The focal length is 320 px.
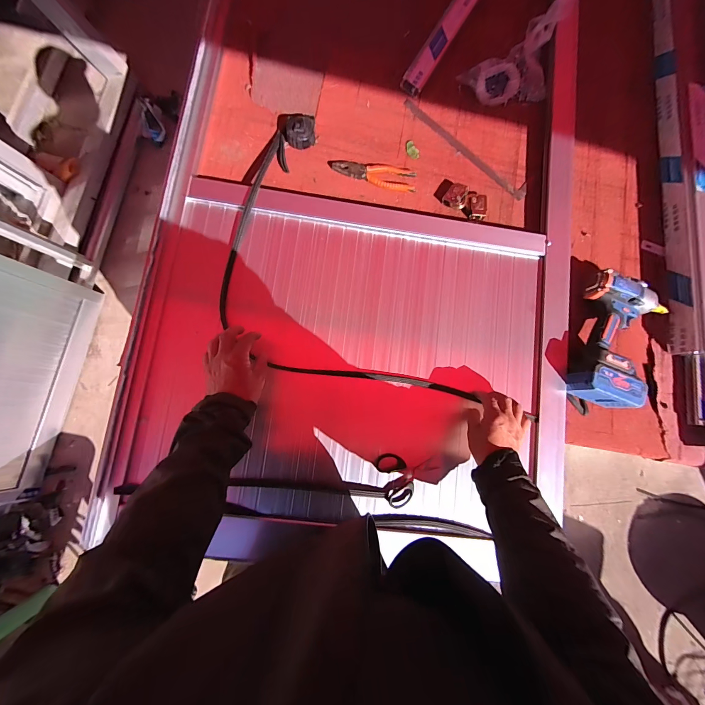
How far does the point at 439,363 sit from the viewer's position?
597 mm

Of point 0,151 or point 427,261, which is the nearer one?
point 427,261

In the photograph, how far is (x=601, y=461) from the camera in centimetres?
136.5

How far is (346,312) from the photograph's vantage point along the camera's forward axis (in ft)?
1.954

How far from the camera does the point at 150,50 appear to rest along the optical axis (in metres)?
1.484

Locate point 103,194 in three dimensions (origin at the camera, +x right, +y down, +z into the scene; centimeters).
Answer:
(-103.6, -65.8, 131.2)

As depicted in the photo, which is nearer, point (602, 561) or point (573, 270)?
point (573, 270)

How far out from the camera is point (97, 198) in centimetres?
129.6

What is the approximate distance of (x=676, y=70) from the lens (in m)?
0.710

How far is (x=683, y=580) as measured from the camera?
125.4 centimetres

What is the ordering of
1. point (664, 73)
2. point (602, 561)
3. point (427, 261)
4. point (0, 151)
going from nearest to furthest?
point (427, 261) → point (664, 73) → point (0, 151) → point (602, 561)

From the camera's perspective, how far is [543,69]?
71.1 cm

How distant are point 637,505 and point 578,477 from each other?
24.7 centimetres

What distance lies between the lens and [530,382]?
1.989 ft

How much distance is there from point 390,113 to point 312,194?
255 mm

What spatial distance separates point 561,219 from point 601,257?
13.3 centimetres

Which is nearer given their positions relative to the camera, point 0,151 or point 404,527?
point 404,527

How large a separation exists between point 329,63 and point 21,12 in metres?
1.517

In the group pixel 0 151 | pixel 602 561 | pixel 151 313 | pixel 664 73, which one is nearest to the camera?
pixel 151 313

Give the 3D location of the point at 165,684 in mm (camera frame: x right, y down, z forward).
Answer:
(-105, 187, 177)

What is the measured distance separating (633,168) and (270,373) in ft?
3.028

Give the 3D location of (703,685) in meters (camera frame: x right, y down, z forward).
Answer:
(1.354, 1.282, 1.214)

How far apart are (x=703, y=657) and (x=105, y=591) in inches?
82.16
